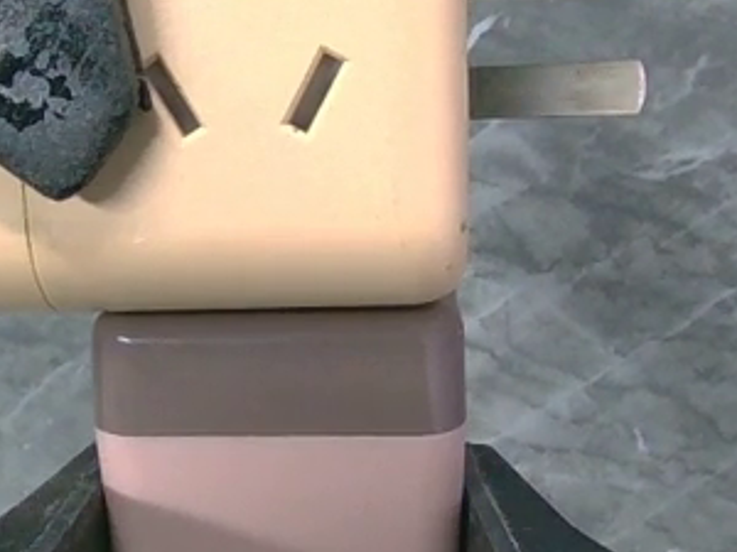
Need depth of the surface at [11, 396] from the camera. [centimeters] approx. 28.0 centimeters
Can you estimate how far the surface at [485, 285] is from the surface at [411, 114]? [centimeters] approx. 17.5 centimeters
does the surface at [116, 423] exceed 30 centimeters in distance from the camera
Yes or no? no
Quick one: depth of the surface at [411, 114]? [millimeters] approx. 101 millimeters
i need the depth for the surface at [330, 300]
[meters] approx. 0.109 meters
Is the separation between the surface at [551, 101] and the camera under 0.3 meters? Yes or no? yes
